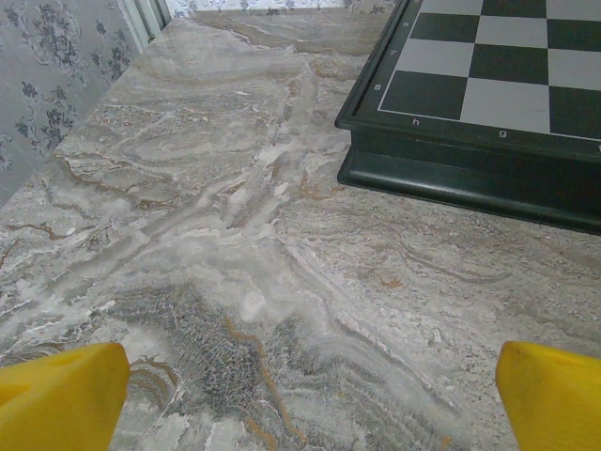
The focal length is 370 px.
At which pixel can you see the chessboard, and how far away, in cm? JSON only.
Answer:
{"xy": [488, 94], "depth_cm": 19.0}

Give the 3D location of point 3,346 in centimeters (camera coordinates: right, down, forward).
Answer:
(-14.2, 5.7, 17.2)

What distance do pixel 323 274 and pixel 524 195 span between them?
0.348 feet

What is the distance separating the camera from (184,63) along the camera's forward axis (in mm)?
331

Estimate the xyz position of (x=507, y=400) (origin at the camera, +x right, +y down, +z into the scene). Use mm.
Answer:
(50, 43, 90)

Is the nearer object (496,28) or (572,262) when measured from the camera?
(572,262)

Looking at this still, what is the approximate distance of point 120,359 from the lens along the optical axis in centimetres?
9.2

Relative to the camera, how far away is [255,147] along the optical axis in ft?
0.806

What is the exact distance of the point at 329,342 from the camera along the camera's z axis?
0.519 feet

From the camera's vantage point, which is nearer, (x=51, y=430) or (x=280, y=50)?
(x=51, y=430)

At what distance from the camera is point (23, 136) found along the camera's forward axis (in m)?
0.304

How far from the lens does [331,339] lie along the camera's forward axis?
159 millimetres

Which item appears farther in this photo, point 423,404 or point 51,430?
point 423,404

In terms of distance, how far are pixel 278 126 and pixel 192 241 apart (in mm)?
106

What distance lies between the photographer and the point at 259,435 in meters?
0.138

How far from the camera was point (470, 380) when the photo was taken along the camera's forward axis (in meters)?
0.143

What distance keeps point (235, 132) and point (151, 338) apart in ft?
0.493

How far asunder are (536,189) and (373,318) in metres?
0.100
